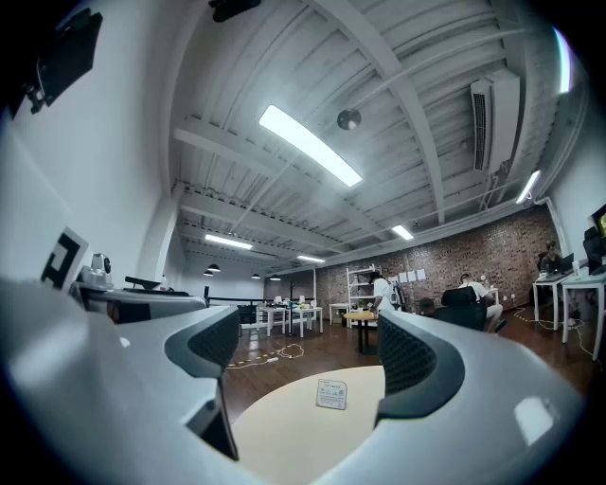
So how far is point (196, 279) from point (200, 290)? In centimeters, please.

around 49.1 cm

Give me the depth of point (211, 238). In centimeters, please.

around 305.4 cm

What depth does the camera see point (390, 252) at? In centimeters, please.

around 412.3 cm

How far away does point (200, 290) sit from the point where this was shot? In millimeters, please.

around 5258 mm

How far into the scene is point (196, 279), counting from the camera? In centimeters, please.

around 531.5 cm

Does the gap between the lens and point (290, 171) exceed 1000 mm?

yes

